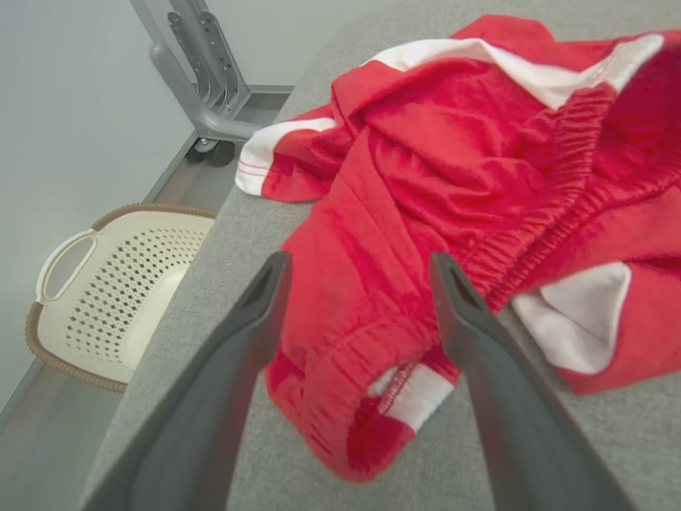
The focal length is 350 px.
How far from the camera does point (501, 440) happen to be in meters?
0.064

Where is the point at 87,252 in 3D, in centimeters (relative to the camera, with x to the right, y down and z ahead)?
(-36.9, -0.5, 50.5)

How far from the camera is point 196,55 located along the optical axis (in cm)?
69.9

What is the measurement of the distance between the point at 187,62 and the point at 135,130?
0.735 feet

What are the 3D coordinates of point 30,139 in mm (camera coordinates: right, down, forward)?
(-391, -146, 425)

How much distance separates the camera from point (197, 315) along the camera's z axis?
180mm

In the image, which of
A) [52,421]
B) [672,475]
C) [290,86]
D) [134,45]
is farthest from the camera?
[290,86]

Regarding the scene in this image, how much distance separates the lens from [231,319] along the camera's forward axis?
7.9cm

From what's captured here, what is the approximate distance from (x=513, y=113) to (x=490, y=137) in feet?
0.061

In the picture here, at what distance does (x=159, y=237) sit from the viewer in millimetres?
554

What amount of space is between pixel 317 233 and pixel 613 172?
0.124m

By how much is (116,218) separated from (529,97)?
552mm

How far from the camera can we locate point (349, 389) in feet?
0.305

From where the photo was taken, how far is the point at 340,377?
9.6 centimetres

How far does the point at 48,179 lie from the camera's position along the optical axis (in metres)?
0.453

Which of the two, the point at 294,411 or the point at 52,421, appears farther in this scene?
the point at 52,421

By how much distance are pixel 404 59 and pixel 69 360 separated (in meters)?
0.498

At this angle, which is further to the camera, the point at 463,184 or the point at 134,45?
the point at 134,45

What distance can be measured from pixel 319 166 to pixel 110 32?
1.792ft

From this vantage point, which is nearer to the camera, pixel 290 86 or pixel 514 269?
pixel 514 269

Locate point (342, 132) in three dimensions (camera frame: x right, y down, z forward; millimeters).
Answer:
(1, -63, 174)

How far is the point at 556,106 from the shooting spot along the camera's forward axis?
13.6cm

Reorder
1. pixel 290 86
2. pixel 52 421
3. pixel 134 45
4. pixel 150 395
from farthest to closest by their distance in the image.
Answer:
1. pixel 290 86
2. pixel 134 45
3. pixel 52 421
4. pixel 150 395
